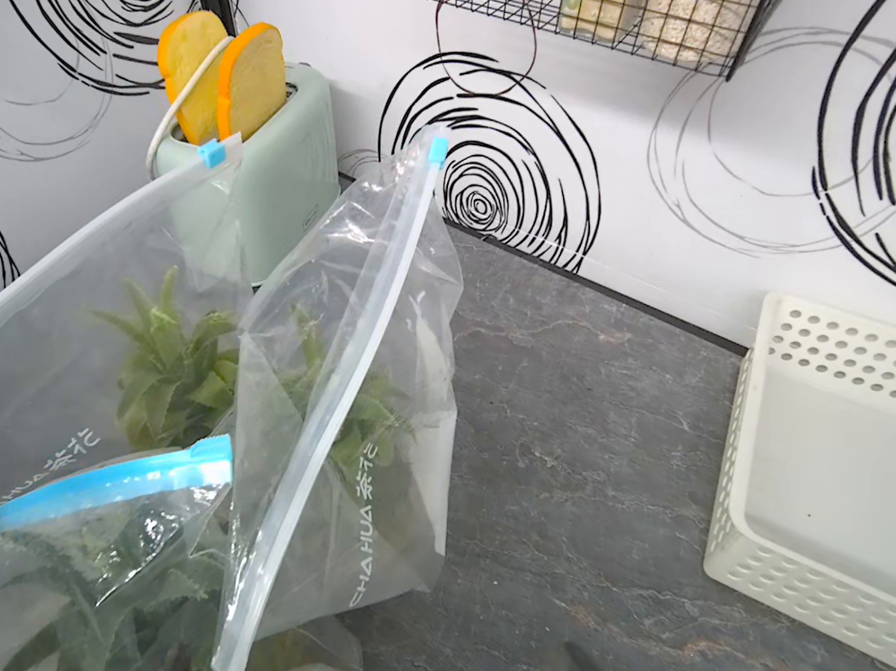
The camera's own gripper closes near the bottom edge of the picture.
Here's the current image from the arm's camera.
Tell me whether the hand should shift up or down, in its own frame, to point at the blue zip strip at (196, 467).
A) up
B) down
B

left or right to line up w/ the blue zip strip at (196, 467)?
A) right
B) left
B

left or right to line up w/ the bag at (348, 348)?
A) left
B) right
A

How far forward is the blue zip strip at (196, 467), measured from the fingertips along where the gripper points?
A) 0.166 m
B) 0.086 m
B

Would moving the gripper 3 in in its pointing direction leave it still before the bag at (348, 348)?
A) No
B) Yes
B

